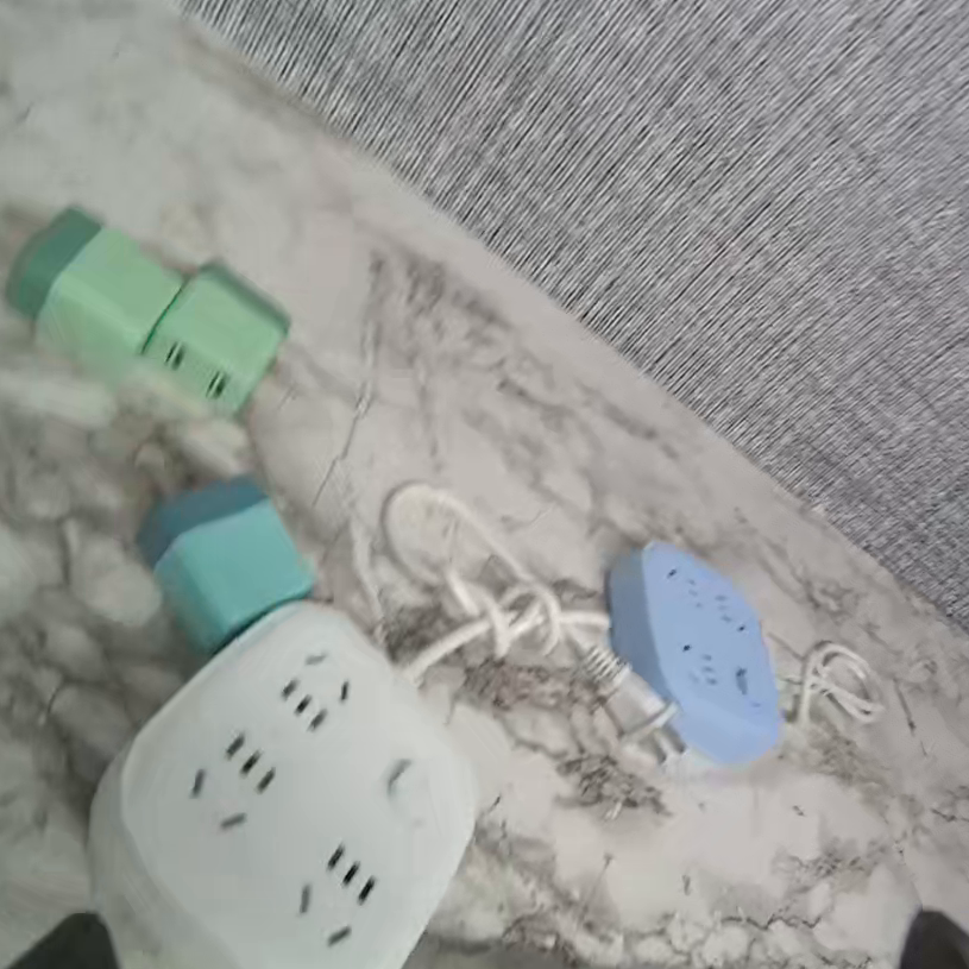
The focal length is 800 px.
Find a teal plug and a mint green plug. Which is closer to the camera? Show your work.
Teal plug: at (216, 541), depth ≈ 25.2 cm
Mint green plug: at (216, 339), depth ≈ 29.5 cm
Depths: 25.2 < 29.5
Answer: teal plug
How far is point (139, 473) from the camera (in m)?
0.275
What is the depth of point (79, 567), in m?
0.246
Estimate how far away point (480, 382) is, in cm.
42.7
